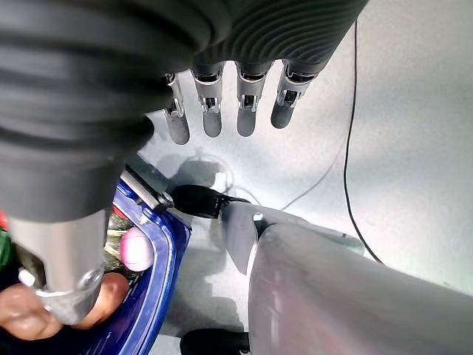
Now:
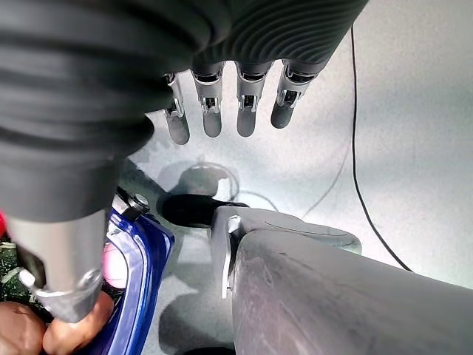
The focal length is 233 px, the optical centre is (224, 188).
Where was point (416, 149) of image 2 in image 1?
[411, 152]
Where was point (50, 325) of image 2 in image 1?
hidden
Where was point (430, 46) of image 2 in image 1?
[431, 52]
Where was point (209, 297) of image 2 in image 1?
[211, 284]
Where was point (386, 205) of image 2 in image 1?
[379, 204]
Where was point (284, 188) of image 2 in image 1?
[284, 186]
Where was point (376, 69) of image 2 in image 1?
[377, 74]
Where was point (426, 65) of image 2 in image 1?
[426, 71]
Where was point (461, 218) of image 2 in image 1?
[450, 219]
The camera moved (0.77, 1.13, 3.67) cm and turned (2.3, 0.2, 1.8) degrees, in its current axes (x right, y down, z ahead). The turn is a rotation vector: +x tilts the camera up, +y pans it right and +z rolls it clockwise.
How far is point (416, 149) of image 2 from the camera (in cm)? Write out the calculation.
Match in image 1: (411, 152)
Lens distortion: small
With the camera's turn undone = (411, 152) rotated by (-2.3, -0.2, -1.8) degrees = (408, 156)
Parallax in x = 408 - 416 = -8 px, too small to triangulate
Depth ≈ 57.1 cm
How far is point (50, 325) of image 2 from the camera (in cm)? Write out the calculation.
Match in image 1: hidden, so can't triangulate
Depth ≈ 30.9 cm
